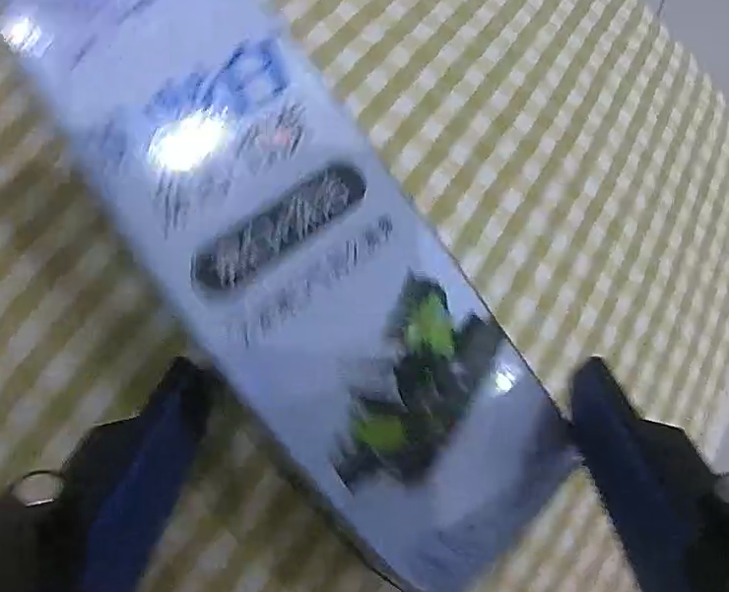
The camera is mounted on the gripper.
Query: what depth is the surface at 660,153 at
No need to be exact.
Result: 17 cm
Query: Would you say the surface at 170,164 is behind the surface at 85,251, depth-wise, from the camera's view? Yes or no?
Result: no
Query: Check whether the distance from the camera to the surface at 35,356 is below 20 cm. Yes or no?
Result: yes
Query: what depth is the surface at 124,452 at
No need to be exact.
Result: 8 cm
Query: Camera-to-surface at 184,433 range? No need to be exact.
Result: 10 cm
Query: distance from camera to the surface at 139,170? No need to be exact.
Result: 8 cm
